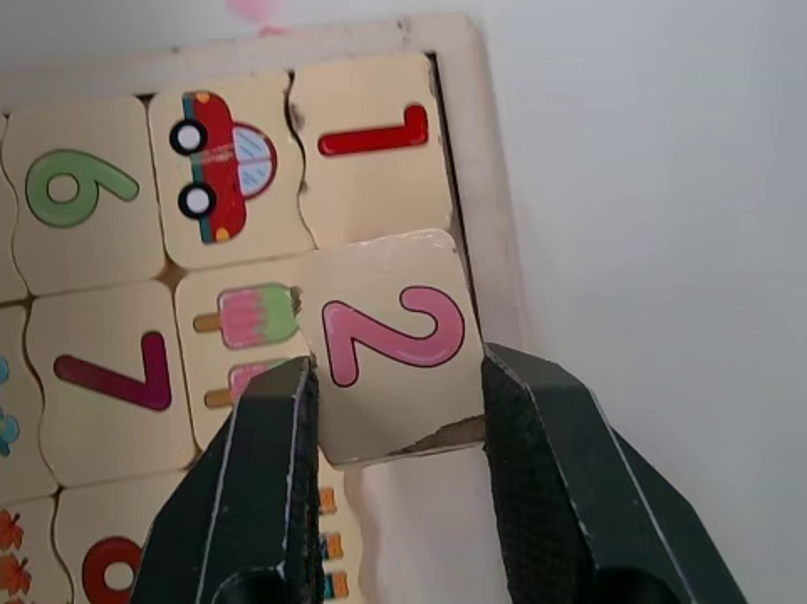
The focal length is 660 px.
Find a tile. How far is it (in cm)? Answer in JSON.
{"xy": [79, 156], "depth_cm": 12.6}
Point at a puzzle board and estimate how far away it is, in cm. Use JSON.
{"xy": [79, 254], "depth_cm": 12.5}
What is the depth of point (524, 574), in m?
0.078
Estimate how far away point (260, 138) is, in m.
0.126
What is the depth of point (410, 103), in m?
0.127
